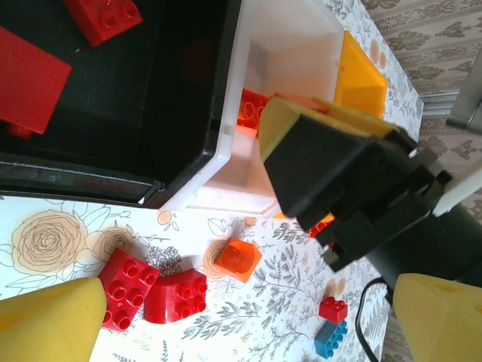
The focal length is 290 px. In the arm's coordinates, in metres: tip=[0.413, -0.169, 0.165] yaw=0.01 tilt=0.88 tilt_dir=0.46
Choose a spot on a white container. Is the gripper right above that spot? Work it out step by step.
White container: at (297, 35)
Going straight down, the gripper lands at: (85, 219)
Gap right in the image: about 0.174 m
Gap up in the image: about 0.148 m
Image right, in the arm's axes = (cos(yaw), sin(yaw)) = (cos(0.01), sin(0.01)) = (1.000, 0.010)
Image up, in the arm's axes = (-sin(yaw), cos(yaw)) = (-0.010, 1.000)
Move = gap right * image right + gap up * image up = 0.174 * (1.000, 0.010) + 0.148 * (-0.010, 1.000) = (0.173, 0.150) m
Target = tip + move = (0.413, -0.169) + (0.173, 0.150) = (0.586, -0.019) m
Distance to move = sqrt(0.173^2 + 0.150^2) = 0.229 m
Lined up (within 0.02 m)? 0.229 >= 0.02, so no
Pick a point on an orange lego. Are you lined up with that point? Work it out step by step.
Orange lego: at (239, 256)
Going straight down, the gripper lands at: (85, 219)
Gap right in the image: about 0.127 m
Gap up in the image: about -0.056 m
Image right, in the arm's axes = (cos(yaw), sin(yaw)) = (cos(0.01), sin(0.01)) = (1.000, 0.010)
Image up, in the arm's axes = (-sin(yaw), cos(yaw)) = (-0.010, 1.000)
Move = gap right * image right + gap up * image up = 0.127 * (1.000, 0.010) + (-0.056) * (-0.010, 1.000) = (0.128, -0.055) m
Target = tip + move = (0.413, -0.169) + (0.128, -0.055) = (0.541, -0.224) m
Distance to move = sqrt(0.128^2 + (-0.055)^2) = 0.139 m
Lined up (within 0.02 m)? 0.139 >= 0.02, so no
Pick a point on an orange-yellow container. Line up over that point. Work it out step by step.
Orange-yellow container: at (360, 90)
Going straight down, the gripper lands at: (85, 219)
Gap right in the image: about 0.295 m
Gap up in the image: about 0.114 m
Image right, in the arm's axes = (cos(yaw), sin(yaw)) = (cos(0.01), sin(0.01)) = (1.000, 0.010)
Image up, in the arm's axes = (-sin(yaw), cos(yaw)) = (-0.010, 1.000)
Move = gap right * image right + gap up * image up = 0.295 * (1.000, 0.010) + 0.114 * (-0.010, 1.000) = (0.294, 0.117) m
Target = tip + move = (0.413, -0.169) + (0.294, 0.117) = (0.707, -0.052) m
Distance to move = sqrt(0.294^2 + 0.117^2) = 0.316 m
Lined up already (within 0.02 m)? 0.316 >= 0.02, so no
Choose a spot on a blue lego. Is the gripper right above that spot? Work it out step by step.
Blue lego: at (328, 338)
Going straight down, the gripper lands at: (85, 219)
Gap right in the image: about 0.320 m
Gap up in the image: about -0.242 m
Image right, in the arm's axes = (cos(yaw), sin(yaw)) = (cos(0.01), sin(0.01)) = (1.000, 0.010)
Image up, in the arm's axes = (-sin(yaw), cos(yaw)) = (-0.010, 1.000)
Move = gap right * image right + gap up * image up = 0.320 * (1.000, 0.010) + (-0.242) * (-0.010, 1.000) = (0.322, -0.239) m
Target = tip + move = (0.413, -0.169) + (0.322, -0.239) = (0.735, -0.408) m
Distance to move = sqrt(0.322^2 + (-0.239)^2) = 0.401 m
Lined up (within 0.02 m)? 0.401 >= 0.02, so no
